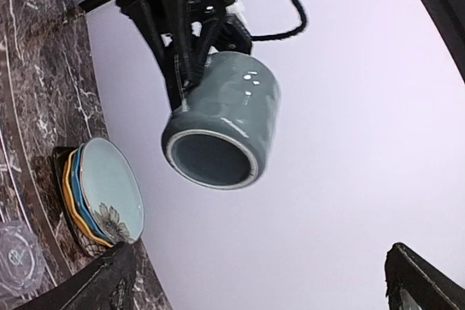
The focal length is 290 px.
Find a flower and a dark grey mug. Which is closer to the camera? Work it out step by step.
Flower: at (108, 217), depth: about 43.0 cm
Dark grey mug: at (201, 133), depth: about 18.5 cm
Comparison: 18.5 < 43.0
Closer: dark grey mug
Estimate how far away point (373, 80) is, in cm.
70.0
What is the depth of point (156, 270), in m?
0.616
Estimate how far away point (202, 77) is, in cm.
20.7
